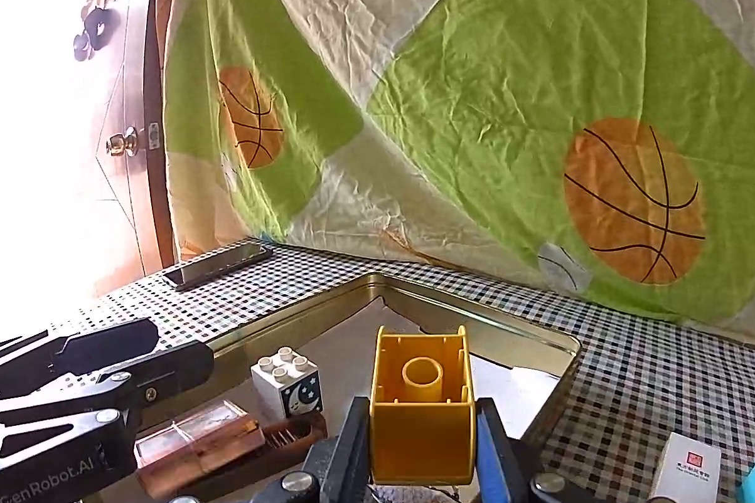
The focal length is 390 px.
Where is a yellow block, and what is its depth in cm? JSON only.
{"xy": [422, 416], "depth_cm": 10.9}
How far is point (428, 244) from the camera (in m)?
0.474
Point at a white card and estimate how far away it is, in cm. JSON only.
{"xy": [689, 463], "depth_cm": 17.2}
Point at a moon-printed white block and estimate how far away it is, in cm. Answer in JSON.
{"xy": [287, 382], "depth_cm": 21.4}
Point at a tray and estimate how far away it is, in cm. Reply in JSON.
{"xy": [567, 372], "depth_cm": 21.3}
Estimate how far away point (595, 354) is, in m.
0.321
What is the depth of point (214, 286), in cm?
43.7
